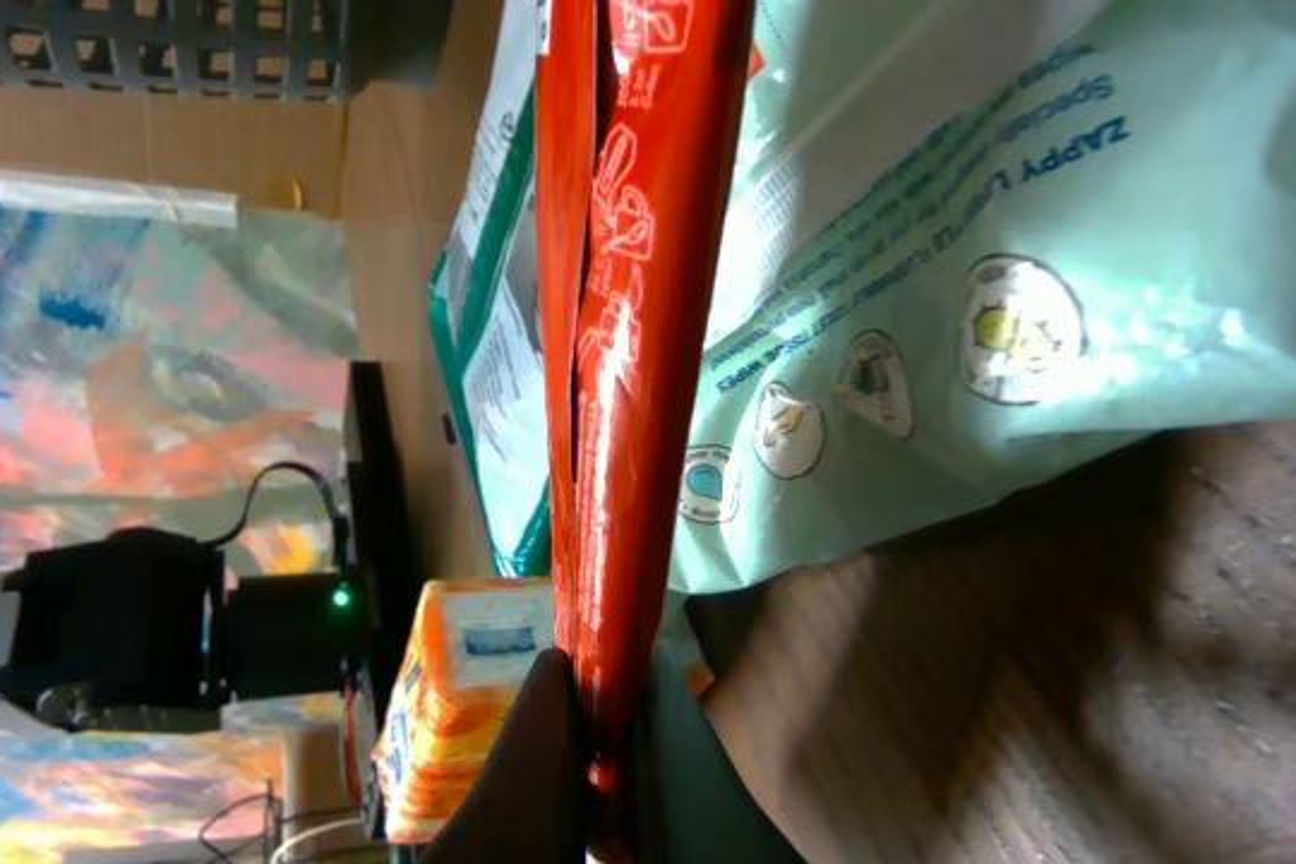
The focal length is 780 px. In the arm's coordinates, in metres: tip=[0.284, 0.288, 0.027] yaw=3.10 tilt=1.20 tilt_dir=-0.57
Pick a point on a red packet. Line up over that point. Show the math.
Red packet: at (644, 58)
Where the gripper would land: (839, 681)
Gap right in the picture: about 0.036 m, ignoring height (the point only appears left of the landing spot because of the viewpoint)
Gap up in the picture: about 0.062 m
Picture right, in the arm's axes = (cos(yaw), sin(yaw)) = (cos(3.10), sin(3.10)) = (-0.999, 0.042)
Picture up, in the arm's axes = (-sin(yaw), cos(yaw)) = (-0.042, -0.999)
Move = gap right * picture right + gap up * picture up = 0.036 * (-0.999, 0.042) + 0.062 * (-0.042, -0.999) = (-0.039, -0.060) m
Target = tip + move = (0.284, 0.288) + (-0.039, -0.060) = (0.245, 0.228) m
Length of the move = sqrt((-0.039)^2 + (-0.060)^2) = 0.072 m
Lined up before moving (within 0.02 m)? 0.072 >= 0.02, so no
